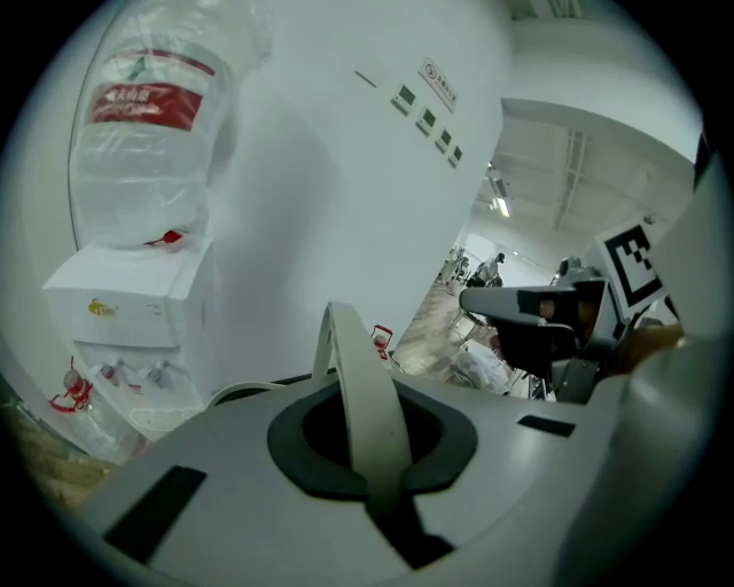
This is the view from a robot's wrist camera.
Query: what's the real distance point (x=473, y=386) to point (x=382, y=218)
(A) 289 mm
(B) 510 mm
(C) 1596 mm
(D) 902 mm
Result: (C) 1596 mm
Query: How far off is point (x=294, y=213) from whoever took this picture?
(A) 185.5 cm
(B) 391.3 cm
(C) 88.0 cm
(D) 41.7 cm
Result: (D) 41.7 cm
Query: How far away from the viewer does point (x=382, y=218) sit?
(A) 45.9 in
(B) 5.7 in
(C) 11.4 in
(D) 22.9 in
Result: (D) 22.9 in
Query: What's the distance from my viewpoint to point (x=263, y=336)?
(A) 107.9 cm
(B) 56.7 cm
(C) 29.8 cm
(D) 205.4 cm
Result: (B) 56.7 cm
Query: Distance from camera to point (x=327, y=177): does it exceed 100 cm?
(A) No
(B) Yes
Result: (A) No
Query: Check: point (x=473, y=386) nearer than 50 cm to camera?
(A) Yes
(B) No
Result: (B) No
